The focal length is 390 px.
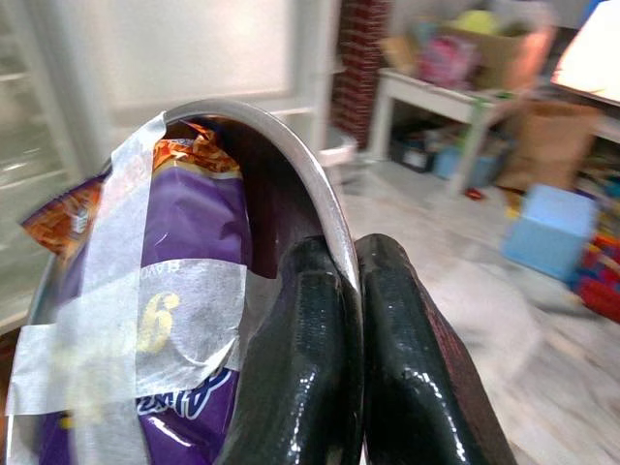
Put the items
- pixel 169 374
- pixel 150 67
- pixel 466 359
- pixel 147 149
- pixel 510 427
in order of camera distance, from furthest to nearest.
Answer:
pixel 510 427 > pixel 150 67 > pixel 147 149 > pixel 169 374 > pixel 466 359

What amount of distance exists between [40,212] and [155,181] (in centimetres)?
6.7

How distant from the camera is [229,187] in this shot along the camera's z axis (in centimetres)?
13.2

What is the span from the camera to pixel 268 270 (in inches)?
4.85

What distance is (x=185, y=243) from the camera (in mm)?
115

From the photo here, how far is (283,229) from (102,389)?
0.221 ft

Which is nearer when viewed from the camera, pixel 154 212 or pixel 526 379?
pixel 154 212

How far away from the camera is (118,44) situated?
534 millimetres

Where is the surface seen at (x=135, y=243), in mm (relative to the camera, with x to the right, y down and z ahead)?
(-54, 5, 120)

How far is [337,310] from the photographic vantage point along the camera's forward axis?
6.5cm

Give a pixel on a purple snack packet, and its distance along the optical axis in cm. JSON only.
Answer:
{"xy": [185, 292], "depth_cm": 10.9}

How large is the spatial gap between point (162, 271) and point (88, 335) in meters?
0.030

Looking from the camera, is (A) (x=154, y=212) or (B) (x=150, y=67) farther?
(B) (x=150, y=67)

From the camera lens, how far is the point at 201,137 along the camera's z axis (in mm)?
137

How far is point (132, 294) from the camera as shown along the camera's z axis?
0.112 metres

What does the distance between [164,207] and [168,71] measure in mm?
544

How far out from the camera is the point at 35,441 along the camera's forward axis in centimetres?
13.0

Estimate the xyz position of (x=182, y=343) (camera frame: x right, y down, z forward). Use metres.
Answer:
(-0.034, 0.031, 0.103)
